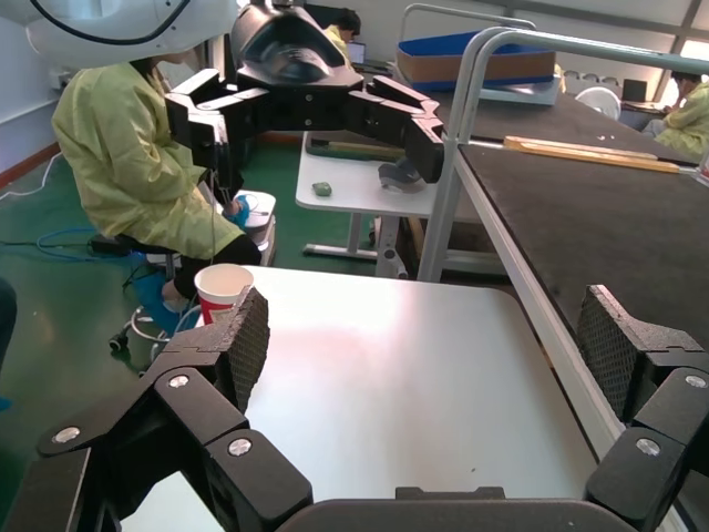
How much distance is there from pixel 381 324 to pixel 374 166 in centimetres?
100.8

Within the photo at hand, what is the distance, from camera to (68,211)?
2880mm

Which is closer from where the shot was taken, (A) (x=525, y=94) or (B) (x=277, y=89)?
(B) (x=277, y=89)

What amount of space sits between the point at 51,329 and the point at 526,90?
6.518ft

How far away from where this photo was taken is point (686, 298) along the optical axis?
529 mm

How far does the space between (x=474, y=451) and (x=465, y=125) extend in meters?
0.720

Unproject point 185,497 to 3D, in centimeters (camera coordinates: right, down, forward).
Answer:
(-16.4, 22.6, 47.9)

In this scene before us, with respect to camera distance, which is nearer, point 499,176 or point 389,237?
point 499,176

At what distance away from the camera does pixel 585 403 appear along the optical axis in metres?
0.383

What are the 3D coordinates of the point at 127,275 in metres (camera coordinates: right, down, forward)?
(-1.049, 0.044, 2.322)

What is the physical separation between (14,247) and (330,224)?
1.604 meters

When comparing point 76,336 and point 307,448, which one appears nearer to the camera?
point 307,448

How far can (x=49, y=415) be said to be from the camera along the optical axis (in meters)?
1.616

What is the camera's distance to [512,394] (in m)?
0.634

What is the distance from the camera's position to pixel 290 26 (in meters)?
0.327

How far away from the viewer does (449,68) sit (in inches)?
61.43

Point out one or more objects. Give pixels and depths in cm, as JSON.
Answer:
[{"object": "paper cup", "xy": [222, 290], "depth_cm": 71.3}]

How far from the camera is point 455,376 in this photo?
2.176 ft
